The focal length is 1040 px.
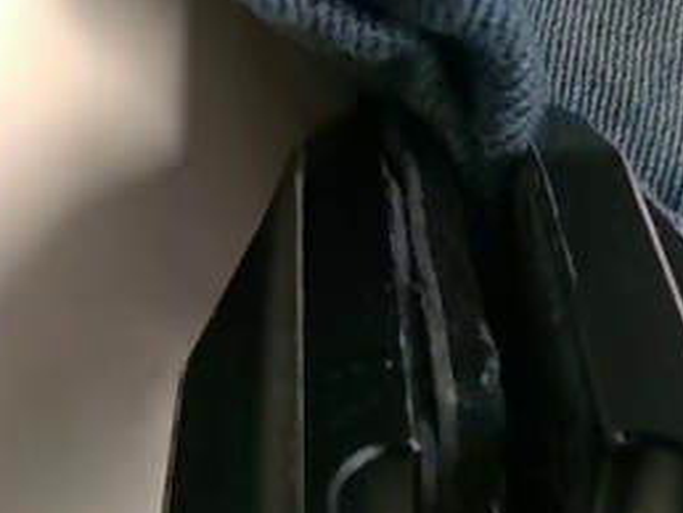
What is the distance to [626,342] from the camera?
6.3cm

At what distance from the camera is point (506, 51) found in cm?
7.1

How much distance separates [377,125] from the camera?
3.03 inches

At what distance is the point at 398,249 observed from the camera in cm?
6.8

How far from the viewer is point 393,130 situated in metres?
0.08

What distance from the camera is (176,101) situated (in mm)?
89

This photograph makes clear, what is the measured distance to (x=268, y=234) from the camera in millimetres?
68

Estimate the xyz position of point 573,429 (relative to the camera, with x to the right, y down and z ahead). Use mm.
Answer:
(13, 10, 62)

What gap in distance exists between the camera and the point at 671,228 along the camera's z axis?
0.231 ft

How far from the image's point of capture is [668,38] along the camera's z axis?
4.23 inches
